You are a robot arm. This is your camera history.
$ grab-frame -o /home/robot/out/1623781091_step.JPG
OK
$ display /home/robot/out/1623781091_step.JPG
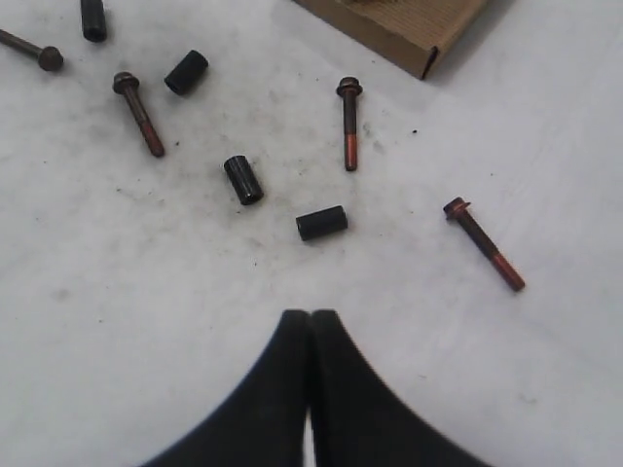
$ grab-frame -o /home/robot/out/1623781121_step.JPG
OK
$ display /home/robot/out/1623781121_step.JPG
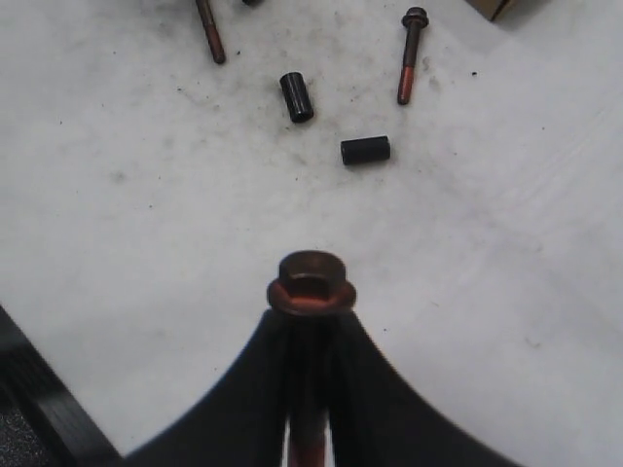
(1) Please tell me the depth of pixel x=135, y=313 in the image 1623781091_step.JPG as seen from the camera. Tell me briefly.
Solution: Estimated at 13.0 inches.
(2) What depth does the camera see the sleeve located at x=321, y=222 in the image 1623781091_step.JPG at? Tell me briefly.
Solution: Looks like 13.2 inches.
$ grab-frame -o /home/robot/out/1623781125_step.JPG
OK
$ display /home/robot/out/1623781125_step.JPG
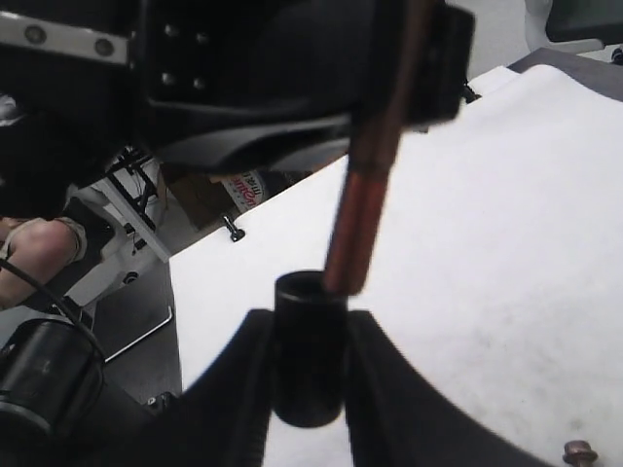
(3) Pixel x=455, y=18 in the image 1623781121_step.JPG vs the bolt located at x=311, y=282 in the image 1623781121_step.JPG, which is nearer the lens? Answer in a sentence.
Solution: I'd say the bolt located at x=311, y=282 in the image 1623781121_step.JPG.
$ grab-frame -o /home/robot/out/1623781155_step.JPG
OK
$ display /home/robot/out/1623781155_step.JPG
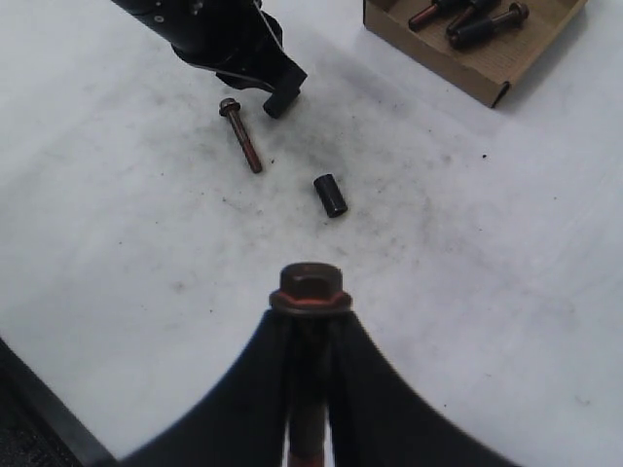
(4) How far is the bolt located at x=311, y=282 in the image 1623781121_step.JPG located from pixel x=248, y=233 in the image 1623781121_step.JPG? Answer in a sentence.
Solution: That's roughly 9.7 inches.
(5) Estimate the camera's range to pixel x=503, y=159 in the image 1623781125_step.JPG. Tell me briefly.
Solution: About 22.7 inches from the camera.
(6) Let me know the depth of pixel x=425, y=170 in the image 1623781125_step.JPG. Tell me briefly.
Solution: Around 24.7 inches.
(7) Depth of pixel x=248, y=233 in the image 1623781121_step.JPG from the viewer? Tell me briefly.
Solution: About 13.8 inches from the camera.
